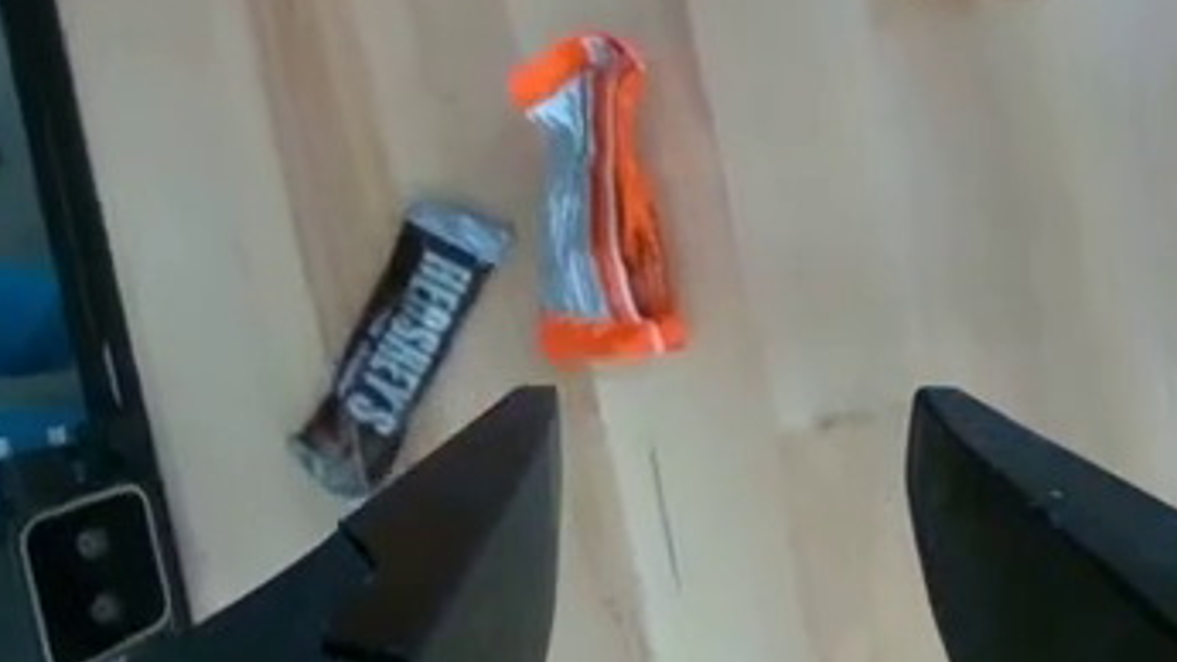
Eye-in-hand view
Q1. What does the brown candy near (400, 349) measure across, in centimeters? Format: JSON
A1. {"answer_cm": 2.6}

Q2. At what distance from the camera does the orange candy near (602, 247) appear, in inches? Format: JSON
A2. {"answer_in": 10.7}

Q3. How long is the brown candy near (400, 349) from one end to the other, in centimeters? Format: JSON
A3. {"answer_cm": 8.5}

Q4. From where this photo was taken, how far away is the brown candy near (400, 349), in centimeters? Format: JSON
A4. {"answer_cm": 29.7}

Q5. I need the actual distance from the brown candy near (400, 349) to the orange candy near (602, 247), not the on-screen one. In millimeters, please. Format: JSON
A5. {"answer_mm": 66}

